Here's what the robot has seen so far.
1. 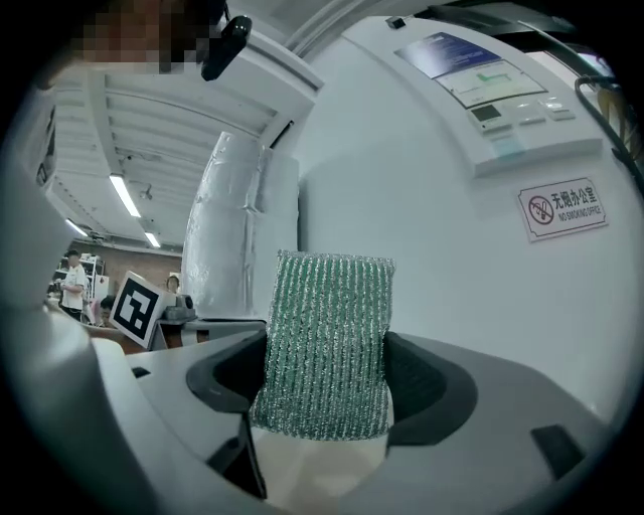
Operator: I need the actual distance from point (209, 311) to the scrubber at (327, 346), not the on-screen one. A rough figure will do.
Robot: 406 mm
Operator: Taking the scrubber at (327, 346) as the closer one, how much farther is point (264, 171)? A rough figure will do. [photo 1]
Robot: 443 mm
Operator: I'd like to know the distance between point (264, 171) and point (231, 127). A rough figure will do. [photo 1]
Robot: 1276 mm
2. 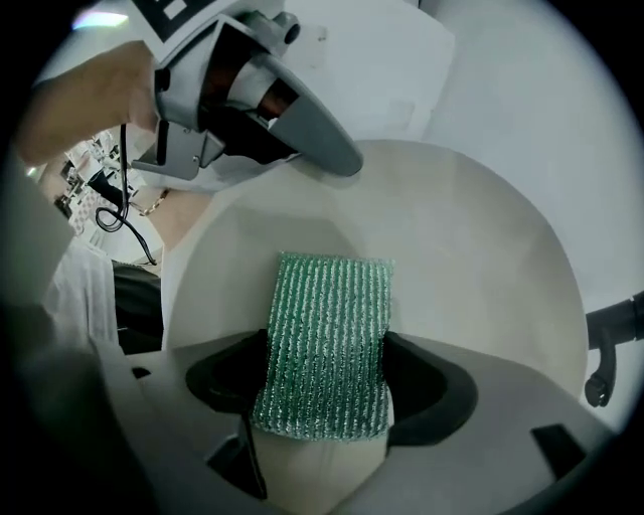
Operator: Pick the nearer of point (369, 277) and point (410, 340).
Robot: point (410, 340)
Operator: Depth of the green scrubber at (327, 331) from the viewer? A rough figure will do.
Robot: 85 mm
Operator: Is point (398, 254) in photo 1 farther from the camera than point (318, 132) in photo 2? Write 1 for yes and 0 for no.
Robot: 1
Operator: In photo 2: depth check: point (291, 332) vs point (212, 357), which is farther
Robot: point (291, 332)
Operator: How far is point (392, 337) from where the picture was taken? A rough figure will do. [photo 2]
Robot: 73 mm
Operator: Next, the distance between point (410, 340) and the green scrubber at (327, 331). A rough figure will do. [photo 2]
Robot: 46 mm
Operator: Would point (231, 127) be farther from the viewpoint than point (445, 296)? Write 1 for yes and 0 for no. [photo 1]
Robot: 1
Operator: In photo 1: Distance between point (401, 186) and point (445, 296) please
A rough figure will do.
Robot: 305 mm
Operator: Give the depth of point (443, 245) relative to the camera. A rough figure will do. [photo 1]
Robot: 292 mm
